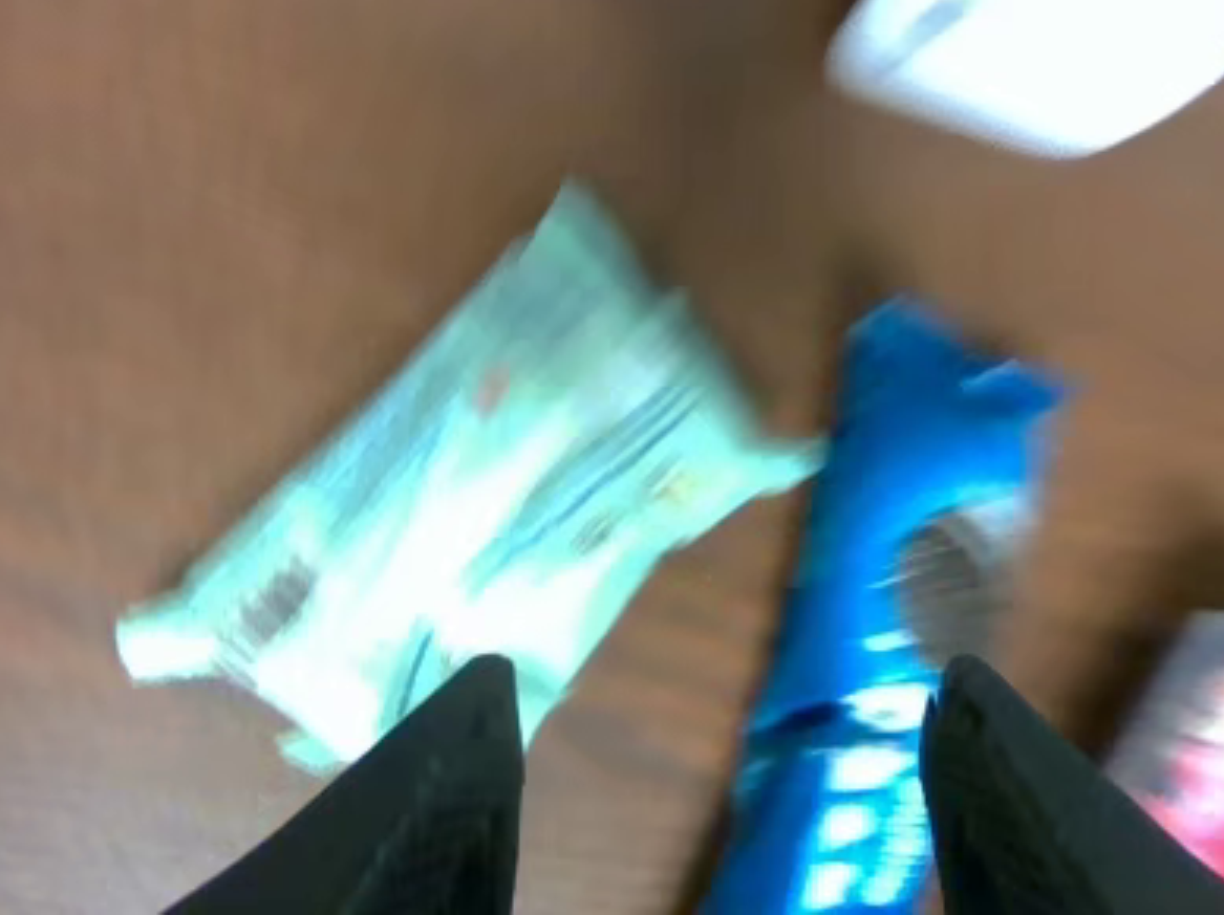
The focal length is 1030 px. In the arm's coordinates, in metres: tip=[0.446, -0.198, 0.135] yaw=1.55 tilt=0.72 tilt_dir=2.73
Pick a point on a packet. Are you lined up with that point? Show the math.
Packet: at (464, 536)
Spot straight below the gripper: (529, 632)
Offset right in the image ~ -0.013 m
Offset up in the image ~ 0.018 m
Image right, in the arm's axes = (cos(yaw), sin(yaw)) = (cos(1.55), sin(1.55)) = (0.021, 1.000)
Image up, in the arm's axes = (-sin(yaw), cos(yaw)) = (-1.000, 0.021)
Move = offset right * image right + offset up * image up = -0.013 * (0.021, 1.000) + 0.018 * (-1.000, 0.021) = (-0.018, -0.013) m
Goal = tip + move = (0.446, -0.198) + (-0.018, -0.013) = (0.428, -0.211) m
Distance to move = sqrt((-0.018)**2 + (-0.013)**2) = 0.022 m
Lined up (within 0.02 m)? 0.022 >= 0.02, so no
